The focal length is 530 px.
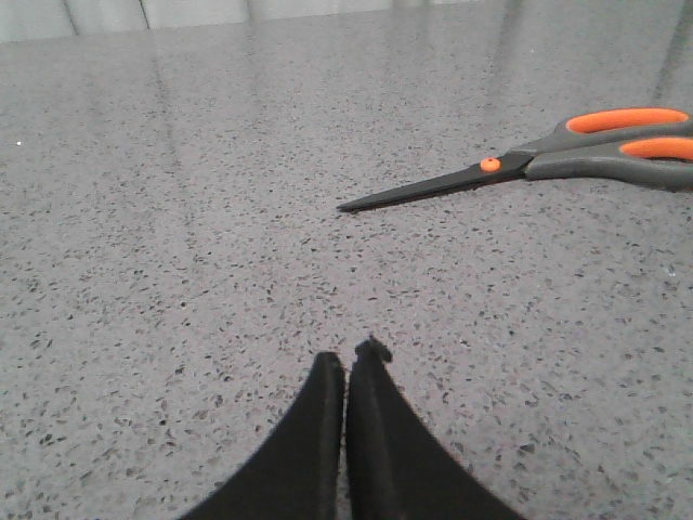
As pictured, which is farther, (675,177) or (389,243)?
(675,177)

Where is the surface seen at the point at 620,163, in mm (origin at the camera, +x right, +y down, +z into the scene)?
(132, -36, 259)

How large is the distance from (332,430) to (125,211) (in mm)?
211

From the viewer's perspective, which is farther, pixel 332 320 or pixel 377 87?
pixel 377 87

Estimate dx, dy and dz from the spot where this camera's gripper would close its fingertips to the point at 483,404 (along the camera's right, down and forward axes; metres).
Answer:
(0.041, 0.016, 0.043)

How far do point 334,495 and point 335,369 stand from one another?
3.7 centimetres

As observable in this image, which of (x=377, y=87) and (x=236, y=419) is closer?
(x=236, y=419)

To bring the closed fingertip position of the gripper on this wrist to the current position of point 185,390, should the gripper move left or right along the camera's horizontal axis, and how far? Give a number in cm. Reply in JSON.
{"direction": "left", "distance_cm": 5.0}

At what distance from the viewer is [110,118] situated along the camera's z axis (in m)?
0.362

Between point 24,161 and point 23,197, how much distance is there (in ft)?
0.151

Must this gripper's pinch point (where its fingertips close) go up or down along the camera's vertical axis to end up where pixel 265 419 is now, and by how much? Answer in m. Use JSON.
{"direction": "down", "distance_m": 0.020}

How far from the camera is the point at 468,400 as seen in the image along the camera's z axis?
0.526ft

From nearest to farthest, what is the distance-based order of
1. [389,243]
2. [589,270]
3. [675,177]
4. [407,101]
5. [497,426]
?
[497,426] < [589,270] < [389,243] < [675,177] < [407,101]

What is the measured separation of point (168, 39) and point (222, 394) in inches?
17.74

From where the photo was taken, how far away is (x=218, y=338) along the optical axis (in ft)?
0.612

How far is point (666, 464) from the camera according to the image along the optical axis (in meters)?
0.141

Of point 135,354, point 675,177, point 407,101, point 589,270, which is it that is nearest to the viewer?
point 135,354

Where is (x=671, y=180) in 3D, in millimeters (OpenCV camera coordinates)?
(152, -27, 252)

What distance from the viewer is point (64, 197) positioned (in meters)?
0.275

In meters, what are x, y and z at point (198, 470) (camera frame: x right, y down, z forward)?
(-0.040, 0.063, 0.146)

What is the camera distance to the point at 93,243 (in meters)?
0.239

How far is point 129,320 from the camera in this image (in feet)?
0.644

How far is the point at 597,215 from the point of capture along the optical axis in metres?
0.238

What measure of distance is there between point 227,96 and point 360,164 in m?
0.148

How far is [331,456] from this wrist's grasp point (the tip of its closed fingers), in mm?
42

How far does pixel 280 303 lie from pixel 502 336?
80mm

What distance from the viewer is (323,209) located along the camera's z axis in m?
0.252
